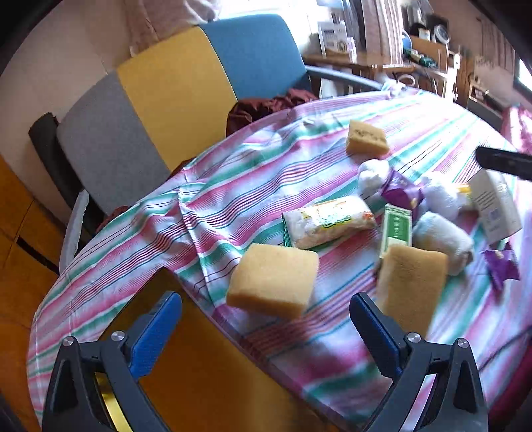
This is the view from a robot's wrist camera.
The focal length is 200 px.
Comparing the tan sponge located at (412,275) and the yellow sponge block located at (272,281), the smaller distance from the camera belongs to the tan sponge.
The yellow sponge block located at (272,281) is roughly seven centimetres across.
